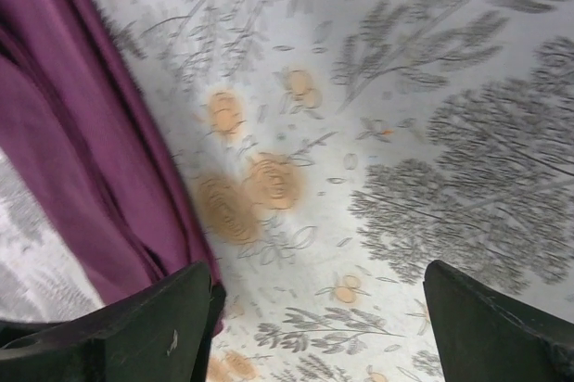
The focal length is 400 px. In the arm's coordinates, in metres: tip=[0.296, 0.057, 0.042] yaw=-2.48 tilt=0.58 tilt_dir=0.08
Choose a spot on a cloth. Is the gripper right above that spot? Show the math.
Cloth: pixel (21, 57)
Going straight down, the gripper lands at: (360, 218)
Offset right in the picture: about -0.207 m
Offset up in the picture: about 0.053 m
Picture right, in the arm's axes = (cos(yaw), sin(yaw)) = (cos(-2.48), sin(-2.48)) = (-0.789, -0.614)
Picture up, in the arm's axes = (-sin(yaw), cos(yaw)) = (0.614, -0.789)
Move = offset right * picture right + offset up * picture up = -0.207 * (-0.789, -0.614) + 0.053 * (0.614, -0.789) = (0.196, 0.085) m
Target = tip + move = (0.296, 0.057) + (0.196, 0.085) = (0.492, 0.142) m
Length of the move = sqrt(0.196^2 + 0.085^2) = 0.214 m
Lined up (within 0.02 m)? 0.214 >= 0.02, so no
